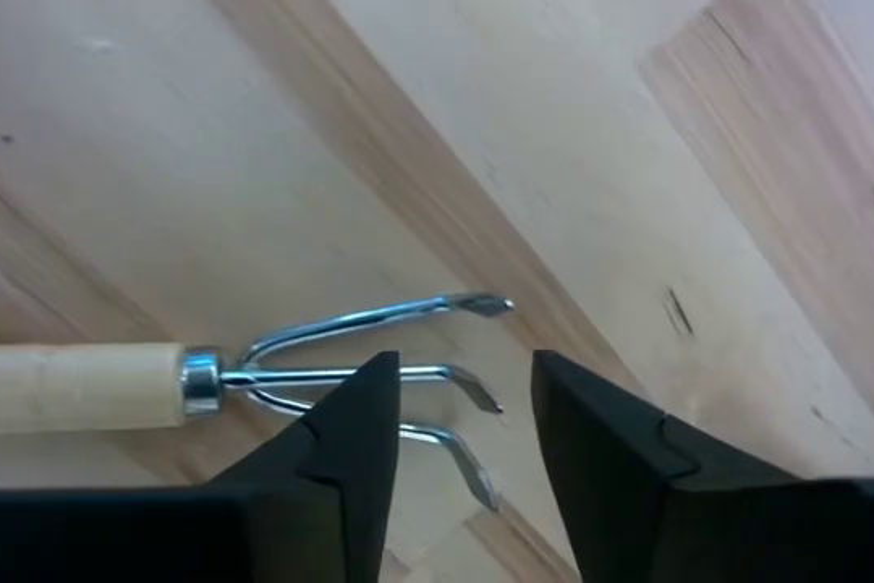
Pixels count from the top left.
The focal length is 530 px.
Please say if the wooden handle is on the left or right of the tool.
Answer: My answer: left.
